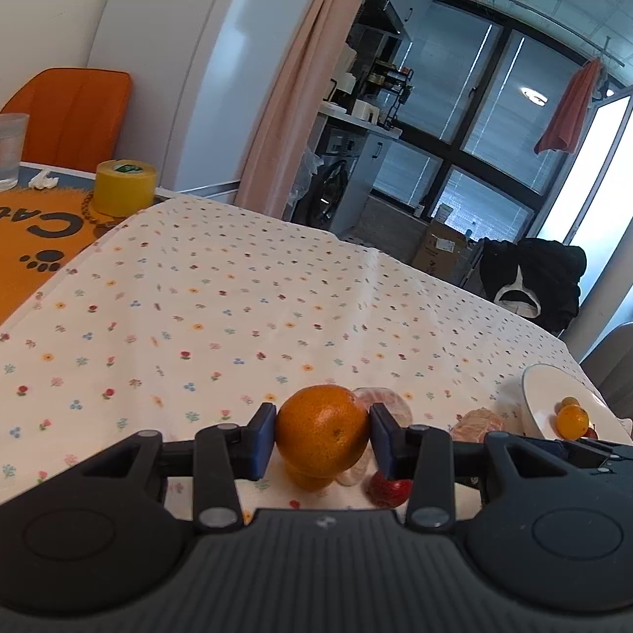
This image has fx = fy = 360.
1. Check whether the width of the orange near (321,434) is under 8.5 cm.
yes
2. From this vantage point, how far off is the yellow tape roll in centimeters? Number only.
34.2
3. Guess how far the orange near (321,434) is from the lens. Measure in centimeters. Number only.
13.0
